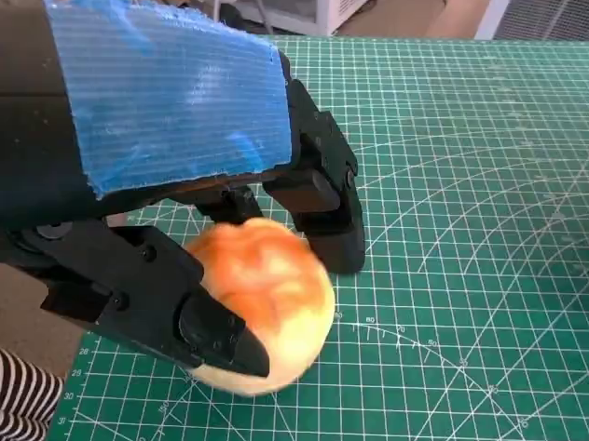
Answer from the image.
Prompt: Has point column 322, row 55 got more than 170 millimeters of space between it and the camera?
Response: Yes.

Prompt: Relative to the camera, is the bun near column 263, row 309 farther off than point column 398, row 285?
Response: No.

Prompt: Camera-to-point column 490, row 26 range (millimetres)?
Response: 1120 millimeters.

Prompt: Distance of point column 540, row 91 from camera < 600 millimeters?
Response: Yes.

